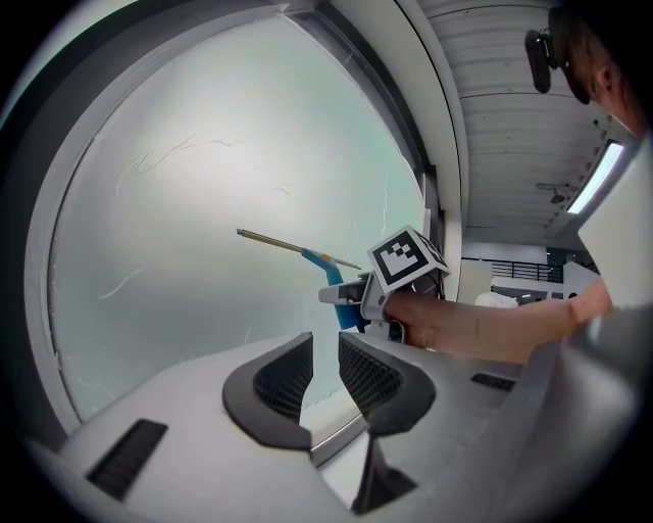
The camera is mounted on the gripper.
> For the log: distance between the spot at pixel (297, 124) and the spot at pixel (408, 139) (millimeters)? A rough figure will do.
approx. 1310 mm
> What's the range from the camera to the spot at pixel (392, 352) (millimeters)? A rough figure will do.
approx. 68 mm
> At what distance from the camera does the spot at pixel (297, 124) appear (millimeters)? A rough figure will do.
approx. 287 mm
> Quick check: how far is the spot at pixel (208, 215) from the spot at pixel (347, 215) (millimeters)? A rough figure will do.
approx. 339 mm
